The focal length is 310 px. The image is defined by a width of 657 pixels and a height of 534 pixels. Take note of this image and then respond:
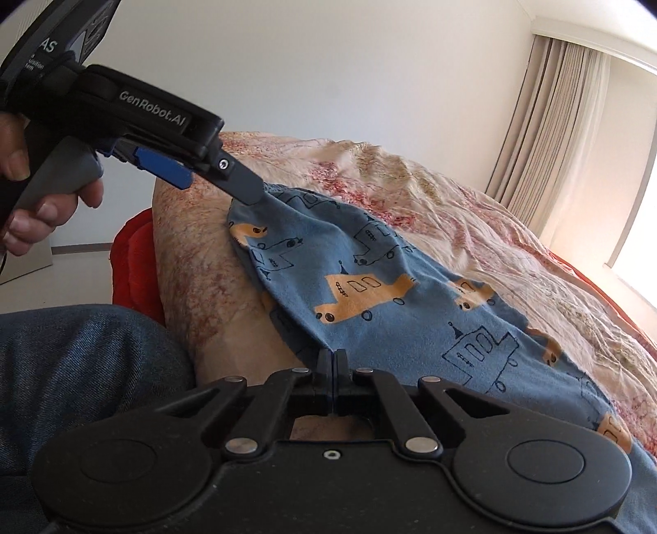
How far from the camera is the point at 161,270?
0.873 ft

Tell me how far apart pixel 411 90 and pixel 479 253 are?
162.6cm

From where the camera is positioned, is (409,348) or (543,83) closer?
(409,348)

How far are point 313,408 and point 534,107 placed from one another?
304.3 cm

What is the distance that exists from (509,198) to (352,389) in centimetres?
284.5

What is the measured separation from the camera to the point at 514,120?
214.9 centimetres

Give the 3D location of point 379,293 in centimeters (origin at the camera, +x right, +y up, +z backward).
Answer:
(3.6, -0.8, -23.6)

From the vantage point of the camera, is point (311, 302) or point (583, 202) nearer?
point (311, 302)

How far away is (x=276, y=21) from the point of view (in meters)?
1.012

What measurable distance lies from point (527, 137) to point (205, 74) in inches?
99.69

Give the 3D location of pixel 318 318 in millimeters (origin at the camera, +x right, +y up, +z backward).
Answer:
(-9, -23, -200)

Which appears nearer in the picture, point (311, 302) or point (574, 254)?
point (311, 302)

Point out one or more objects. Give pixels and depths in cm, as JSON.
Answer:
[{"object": "pants", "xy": [370, 279], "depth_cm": 25.1}]

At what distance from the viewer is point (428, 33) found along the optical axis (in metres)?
1.350

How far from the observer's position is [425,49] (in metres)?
1.411

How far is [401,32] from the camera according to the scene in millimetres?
1285

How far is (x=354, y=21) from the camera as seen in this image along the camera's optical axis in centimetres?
115.2

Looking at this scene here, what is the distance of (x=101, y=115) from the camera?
0.306ft
